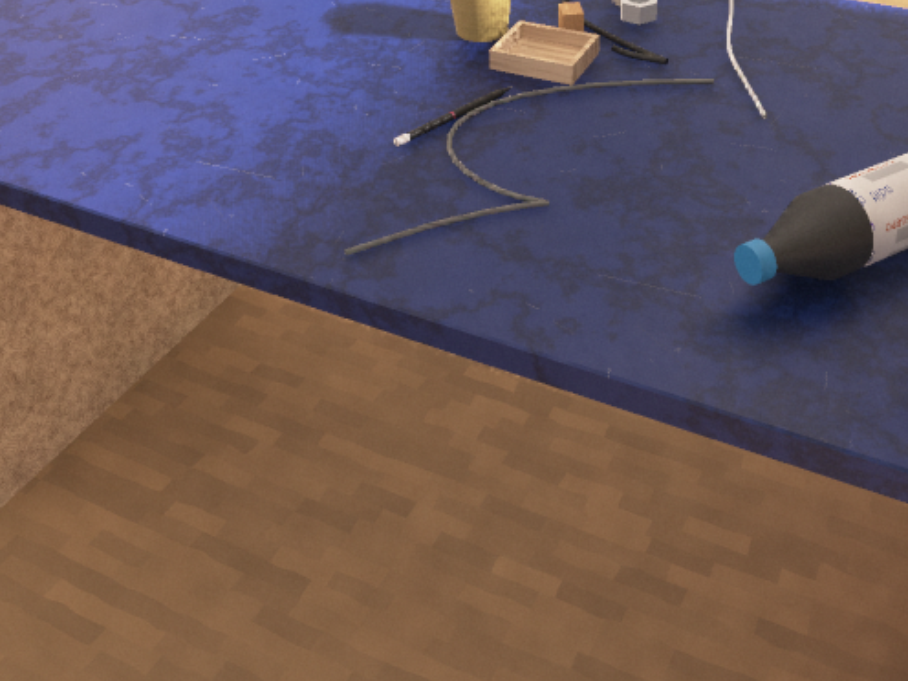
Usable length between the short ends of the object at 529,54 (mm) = 79 millimetres
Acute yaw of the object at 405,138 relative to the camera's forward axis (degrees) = 53 degrees
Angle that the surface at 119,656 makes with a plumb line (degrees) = 90 degrees
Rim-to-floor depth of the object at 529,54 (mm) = 15 millimetres
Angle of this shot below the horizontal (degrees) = 44 degrees
